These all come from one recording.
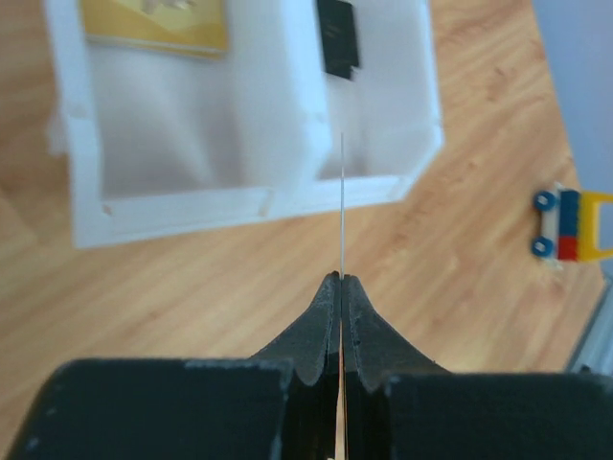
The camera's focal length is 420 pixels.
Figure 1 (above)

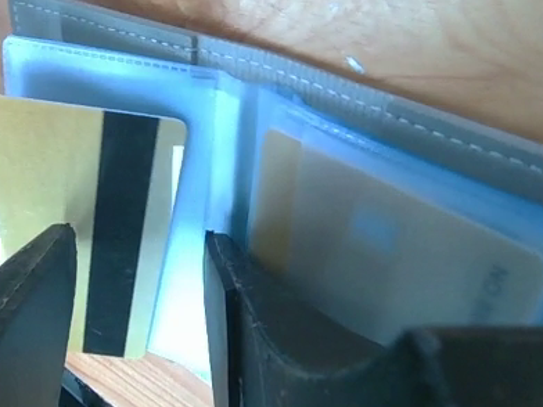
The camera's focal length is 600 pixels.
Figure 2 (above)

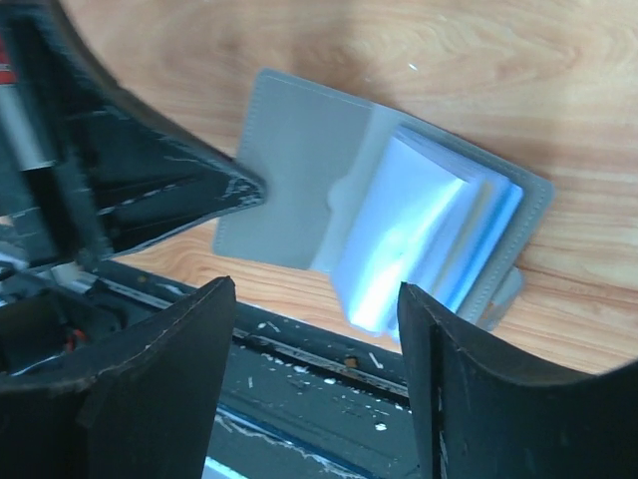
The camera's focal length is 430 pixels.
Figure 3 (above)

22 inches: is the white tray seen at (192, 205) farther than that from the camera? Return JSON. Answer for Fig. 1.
{"answer": false}
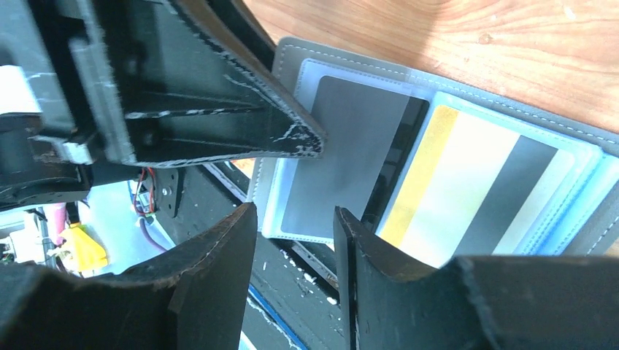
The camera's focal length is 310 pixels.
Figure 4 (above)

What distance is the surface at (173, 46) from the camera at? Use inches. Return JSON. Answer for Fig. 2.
{"answer_in": 5.2}
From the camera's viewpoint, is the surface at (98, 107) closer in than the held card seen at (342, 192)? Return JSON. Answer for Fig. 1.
{"answer": true}
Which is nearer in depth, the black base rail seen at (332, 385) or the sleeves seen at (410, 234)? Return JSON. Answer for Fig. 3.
{"answer": "sleeves"}
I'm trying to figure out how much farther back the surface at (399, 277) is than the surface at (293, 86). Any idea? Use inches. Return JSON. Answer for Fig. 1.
{"answer_in": 6.2}
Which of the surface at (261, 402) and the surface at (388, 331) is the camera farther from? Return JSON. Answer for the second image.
{"answer": "surface at (388, 331)"}
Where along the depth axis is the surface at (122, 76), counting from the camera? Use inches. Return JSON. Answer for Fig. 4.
{"answer_in": 4.0}
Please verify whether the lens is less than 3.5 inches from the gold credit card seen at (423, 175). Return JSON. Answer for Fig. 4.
{"answer": false}
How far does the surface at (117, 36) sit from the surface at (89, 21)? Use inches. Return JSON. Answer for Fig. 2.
{"answer_in": 0.4}
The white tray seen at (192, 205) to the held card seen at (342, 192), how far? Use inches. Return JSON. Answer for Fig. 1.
{"answer_in": 4.3}
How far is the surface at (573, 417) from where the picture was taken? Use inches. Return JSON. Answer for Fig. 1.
{"answer_in": 1.2}
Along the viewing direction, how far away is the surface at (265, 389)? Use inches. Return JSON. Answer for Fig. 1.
{"answer_in": 1.3}
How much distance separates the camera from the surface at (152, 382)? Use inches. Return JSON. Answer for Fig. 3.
{"answer_in": 3.3}
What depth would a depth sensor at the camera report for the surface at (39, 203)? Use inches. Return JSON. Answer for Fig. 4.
{"answer_in": 11.9}
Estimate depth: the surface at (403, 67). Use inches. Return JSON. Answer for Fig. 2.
{"answer_in": 4.3}
